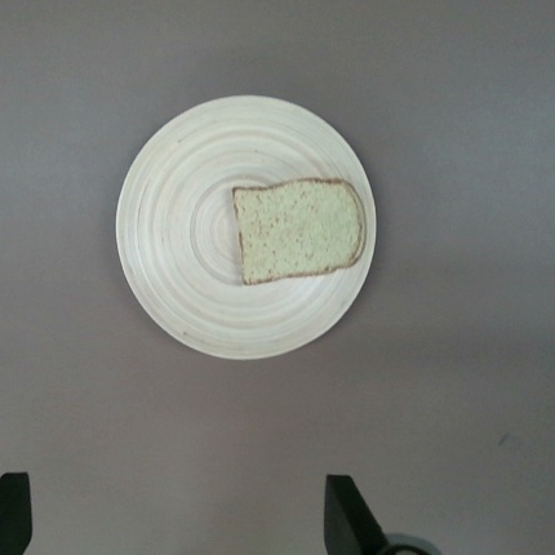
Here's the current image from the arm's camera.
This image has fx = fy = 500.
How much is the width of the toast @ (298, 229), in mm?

About 144 mm

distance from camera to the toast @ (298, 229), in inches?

About 22.7 in

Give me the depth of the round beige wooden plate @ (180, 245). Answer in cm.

About 62.3 cm

